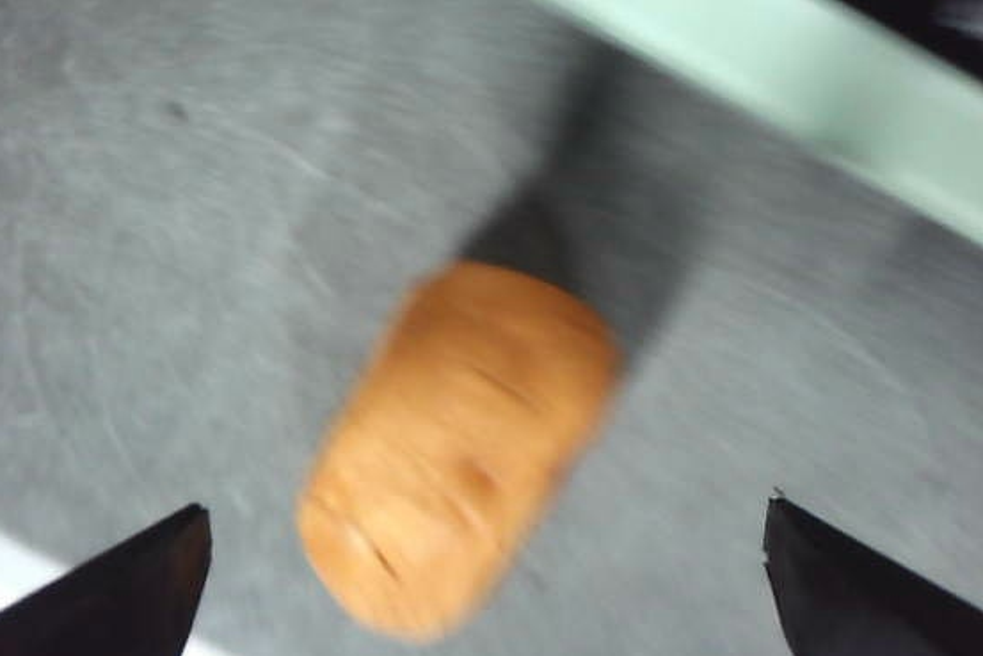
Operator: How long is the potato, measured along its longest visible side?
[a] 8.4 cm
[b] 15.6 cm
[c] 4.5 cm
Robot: a
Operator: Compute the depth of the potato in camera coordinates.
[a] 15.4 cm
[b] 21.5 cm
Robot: a
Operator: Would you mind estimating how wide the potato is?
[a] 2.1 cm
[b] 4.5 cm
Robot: b
